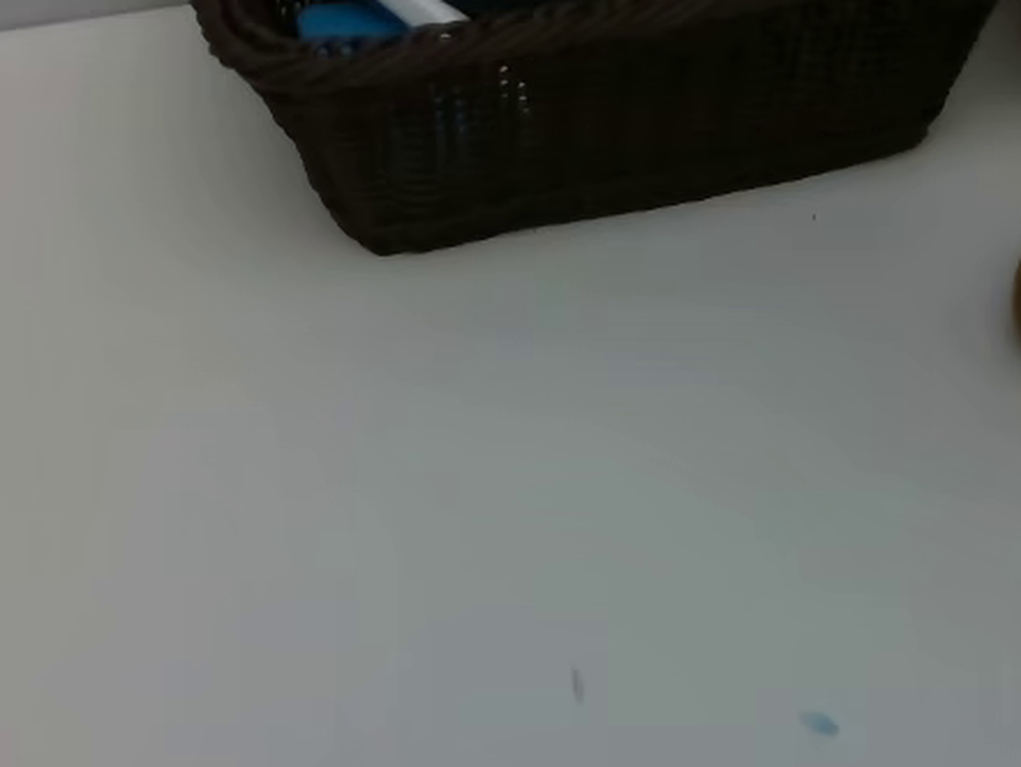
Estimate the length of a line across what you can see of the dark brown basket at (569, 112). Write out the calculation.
True size ≈ 24.5 cm
Edges: (278, 120), (932, 120)
Size in the image = 932 - 278 = 654 px
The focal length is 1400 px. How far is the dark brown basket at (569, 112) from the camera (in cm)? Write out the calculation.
Depth = focal length × true size / size in the image = 1400 × 24.5 / 654 = 52.4 cm
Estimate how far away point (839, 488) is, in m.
0.462
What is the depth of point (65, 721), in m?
0.401
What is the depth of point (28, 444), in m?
0.464
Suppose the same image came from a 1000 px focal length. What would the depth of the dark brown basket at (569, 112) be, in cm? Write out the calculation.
Depth = focal length × true size / size in the image = 1000 × 24.5 / 654 = 37.5 cm
